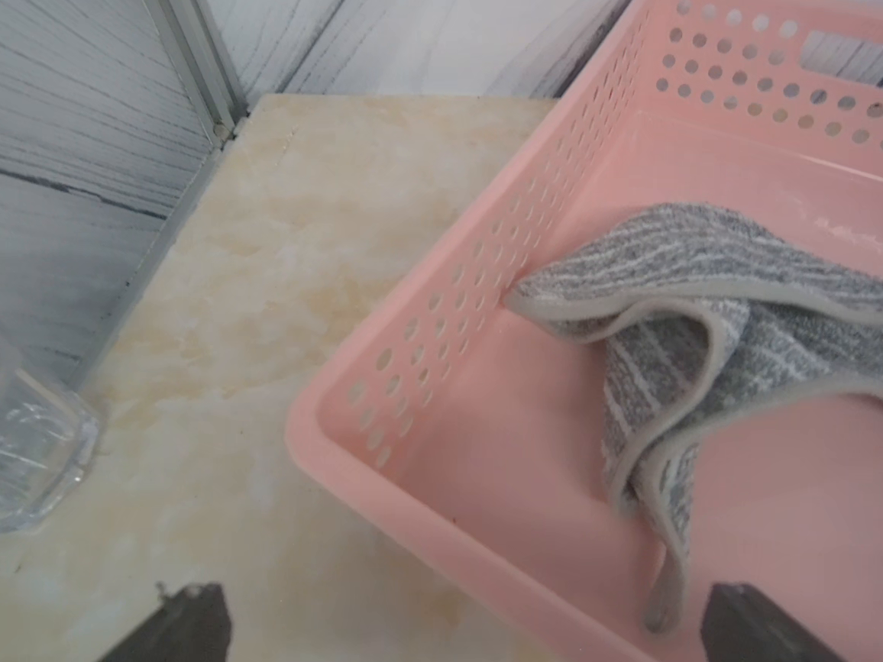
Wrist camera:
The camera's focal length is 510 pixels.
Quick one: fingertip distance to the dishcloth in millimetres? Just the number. 145
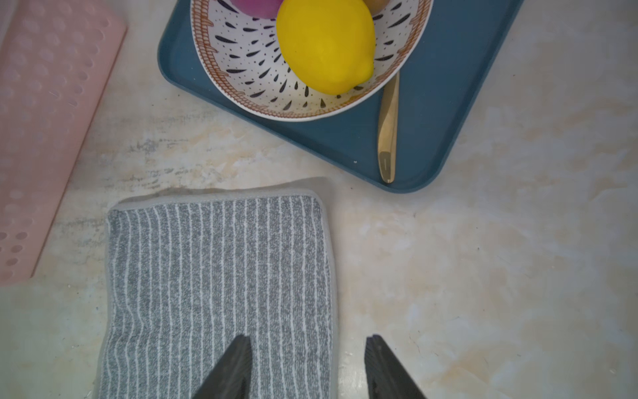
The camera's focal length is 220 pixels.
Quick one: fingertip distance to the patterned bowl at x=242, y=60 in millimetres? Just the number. 230
